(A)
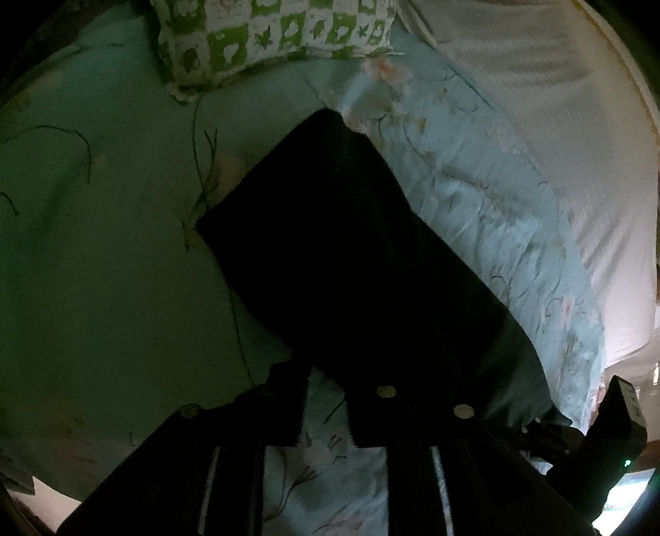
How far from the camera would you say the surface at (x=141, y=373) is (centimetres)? 11.8 cm
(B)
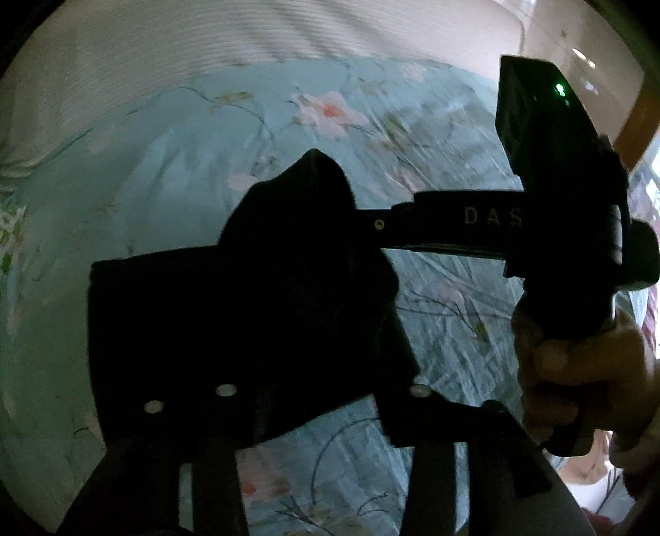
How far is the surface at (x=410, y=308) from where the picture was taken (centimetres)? 19.5 cm
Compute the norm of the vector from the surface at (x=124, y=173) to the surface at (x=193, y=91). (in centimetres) 15.7 cm
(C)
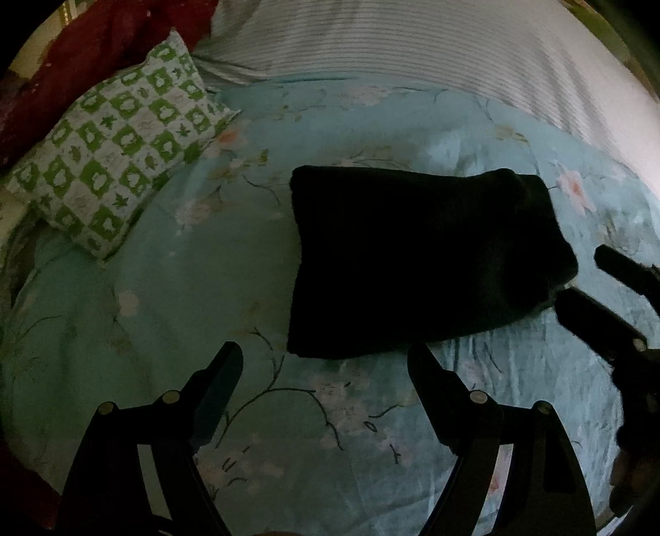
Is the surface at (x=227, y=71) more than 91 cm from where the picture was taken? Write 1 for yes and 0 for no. 0
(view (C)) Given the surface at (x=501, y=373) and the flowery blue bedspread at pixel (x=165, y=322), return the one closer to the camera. the surface at (x=501, y=373)
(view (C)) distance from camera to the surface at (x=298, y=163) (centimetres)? 31.0 cm
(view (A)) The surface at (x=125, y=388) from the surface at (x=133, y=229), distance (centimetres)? 10.3 cm
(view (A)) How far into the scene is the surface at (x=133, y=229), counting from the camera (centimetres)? 13.1 cm
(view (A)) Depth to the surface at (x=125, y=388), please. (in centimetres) 11.1 cm
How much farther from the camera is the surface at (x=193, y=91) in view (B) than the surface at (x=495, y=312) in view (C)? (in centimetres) 11.4 cm
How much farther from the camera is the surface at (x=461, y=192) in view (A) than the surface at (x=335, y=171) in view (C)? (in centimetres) 5.5 cm
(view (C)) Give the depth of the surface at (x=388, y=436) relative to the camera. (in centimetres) 15.8 cm
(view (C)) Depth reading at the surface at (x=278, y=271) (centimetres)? 23.6 cm
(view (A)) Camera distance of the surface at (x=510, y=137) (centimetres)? 36.2 cm
